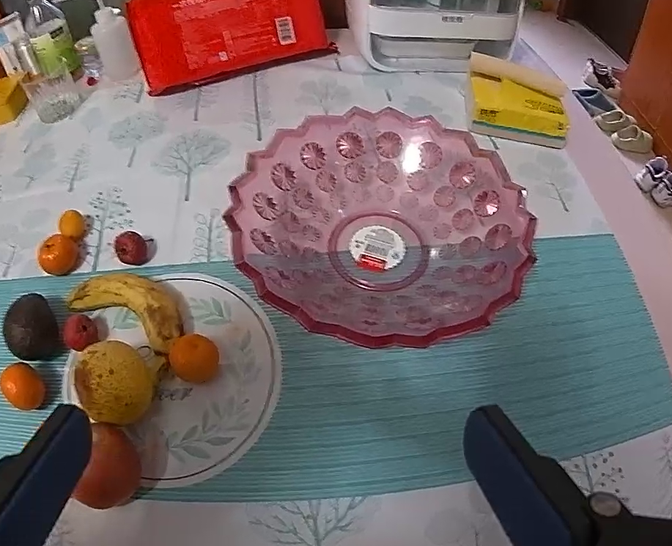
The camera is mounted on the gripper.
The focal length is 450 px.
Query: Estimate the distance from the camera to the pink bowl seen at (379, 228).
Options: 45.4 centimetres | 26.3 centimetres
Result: 45.4 centimetres
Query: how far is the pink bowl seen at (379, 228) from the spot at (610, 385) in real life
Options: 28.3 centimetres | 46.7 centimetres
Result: 28.3 centimetres
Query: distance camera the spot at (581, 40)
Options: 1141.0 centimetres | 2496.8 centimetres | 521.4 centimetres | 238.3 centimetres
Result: 238.3 centimetres
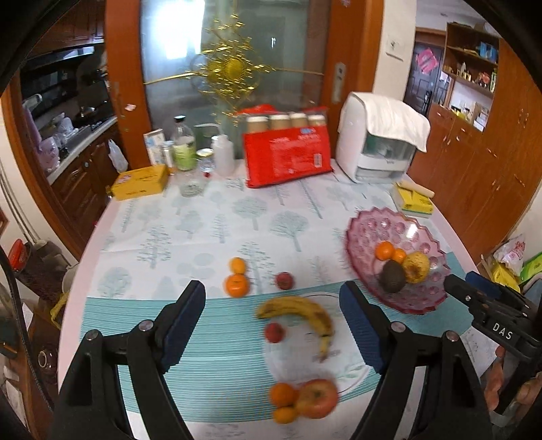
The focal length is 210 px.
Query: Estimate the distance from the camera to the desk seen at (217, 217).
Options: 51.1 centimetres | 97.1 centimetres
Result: 51.1 centimetres
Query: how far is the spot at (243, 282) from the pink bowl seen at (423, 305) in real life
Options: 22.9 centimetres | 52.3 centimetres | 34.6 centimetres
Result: 34.6 centimetres
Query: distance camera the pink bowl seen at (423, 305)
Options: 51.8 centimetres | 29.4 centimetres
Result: 29.4 centimetres
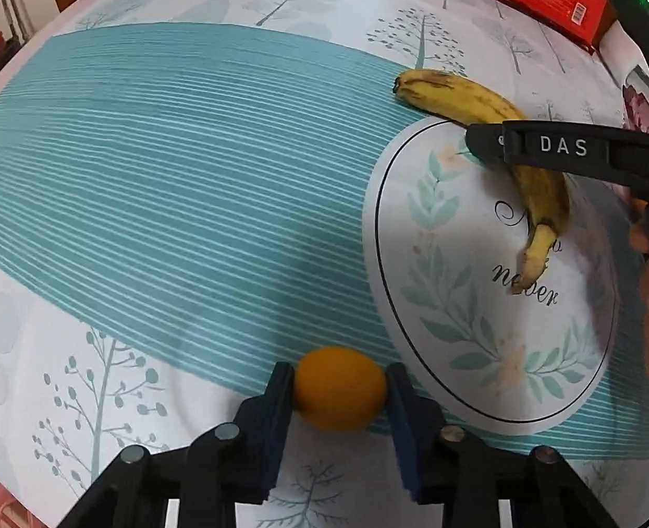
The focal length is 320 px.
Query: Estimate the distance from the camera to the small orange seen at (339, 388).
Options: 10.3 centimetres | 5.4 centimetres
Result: 10.3 centimetres
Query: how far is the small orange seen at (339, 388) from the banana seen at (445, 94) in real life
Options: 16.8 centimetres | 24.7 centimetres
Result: 16.8 centimetres
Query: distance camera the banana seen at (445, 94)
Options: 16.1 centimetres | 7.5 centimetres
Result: 16.1 centimetres
